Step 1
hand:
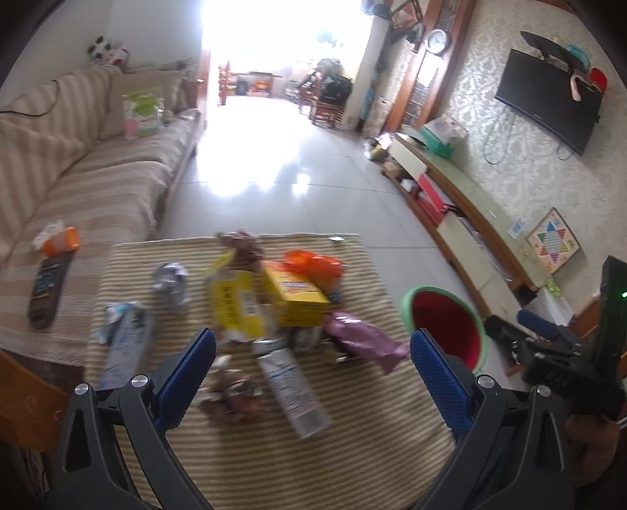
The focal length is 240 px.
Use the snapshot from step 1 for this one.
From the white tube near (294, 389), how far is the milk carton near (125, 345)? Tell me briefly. Straight line: 22.5 centimetres.
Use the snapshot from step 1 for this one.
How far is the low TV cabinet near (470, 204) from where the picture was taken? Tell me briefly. 109.3 centimetres from the camera.
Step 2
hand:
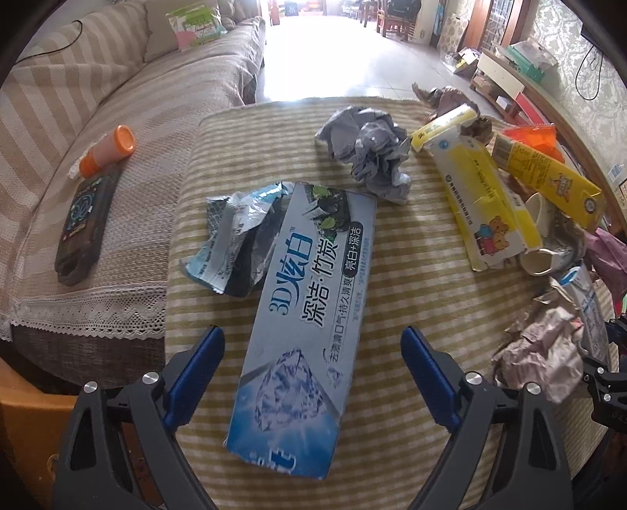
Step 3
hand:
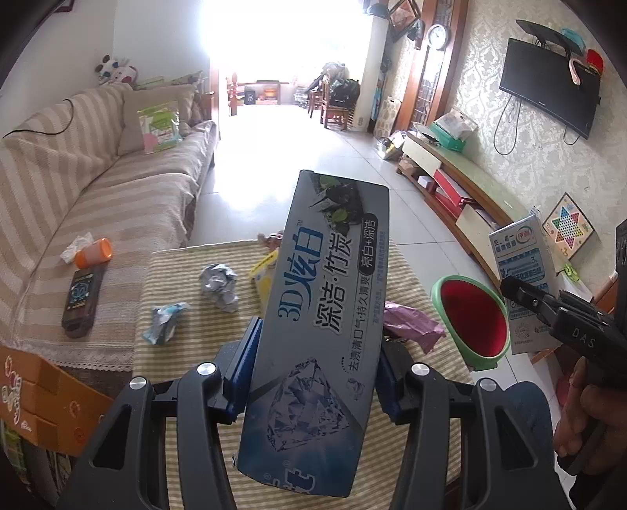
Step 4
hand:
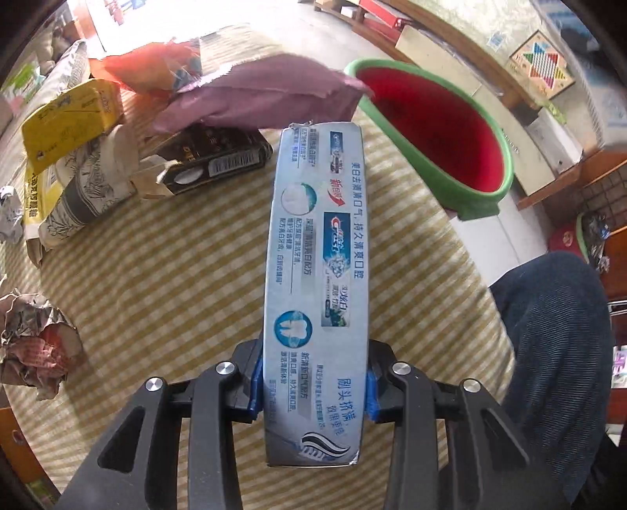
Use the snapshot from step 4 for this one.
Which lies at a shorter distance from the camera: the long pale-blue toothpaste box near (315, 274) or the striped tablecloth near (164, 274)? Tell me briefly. That would be the long pale-blue toothpaste box.
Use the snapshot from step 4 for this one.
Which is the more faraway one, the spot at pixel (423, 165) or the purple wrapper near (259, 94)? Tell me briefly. The spot at pixel (423, 165) is the farther one.
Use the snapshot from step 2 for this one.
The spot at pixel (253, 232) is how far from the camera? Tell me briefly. Depth: 11.9 centimetres.
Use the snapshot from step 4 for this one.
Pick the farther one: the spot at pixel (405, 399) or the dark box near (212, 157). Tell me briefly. That's the dark box near (212, 157).
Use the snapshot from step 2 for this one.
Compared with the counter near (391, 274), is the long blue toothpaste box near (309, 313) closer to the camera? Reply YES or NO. YES
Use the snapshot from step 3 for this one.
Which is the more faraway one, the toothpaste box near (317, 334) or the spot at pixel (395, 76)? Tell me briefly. The farther one is the spot at pixel (395, 76).
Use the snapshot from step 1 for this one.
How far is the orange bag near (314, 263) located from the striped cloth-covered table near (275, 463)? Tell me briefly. Close to 29.2 centimetres.
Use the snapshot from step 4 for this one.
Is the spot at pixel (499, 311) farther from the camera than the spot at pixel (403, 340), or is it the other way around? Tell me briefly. The spot at pixel (499, 311) is further away.
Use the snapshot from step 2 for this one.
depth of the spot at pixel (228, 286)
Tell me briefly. Maybe 11.3 centimetres.
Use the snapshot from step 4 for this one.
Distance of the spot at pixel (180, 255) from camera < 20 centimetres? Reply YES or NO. YES
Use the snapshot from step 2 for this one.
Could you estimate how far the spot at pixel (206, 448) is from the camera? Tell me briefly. Somewhere near 10.5 centimetres.
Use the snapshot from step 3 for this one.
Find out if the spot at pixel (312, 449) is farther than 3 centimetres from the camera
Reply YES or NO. YES
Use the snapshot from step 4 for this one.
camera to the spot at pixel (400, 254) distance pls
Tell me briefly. Maybe 14.3 centimetres.
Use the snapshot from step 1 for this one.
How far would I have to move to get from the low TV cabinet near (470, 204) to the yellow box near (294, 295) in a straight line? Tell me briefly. That's roughly 125.1 centimetres.
